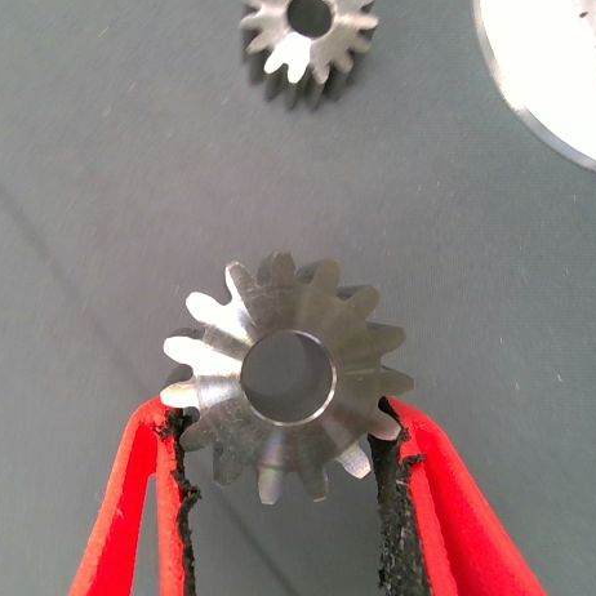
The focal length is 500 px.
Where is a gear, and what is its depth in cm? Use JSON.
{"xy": [250, 428], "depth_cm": 7.9}
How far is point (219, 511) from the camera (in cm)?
17.2
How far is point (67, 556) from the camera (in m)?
0.172
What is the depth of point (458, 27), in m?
0.177
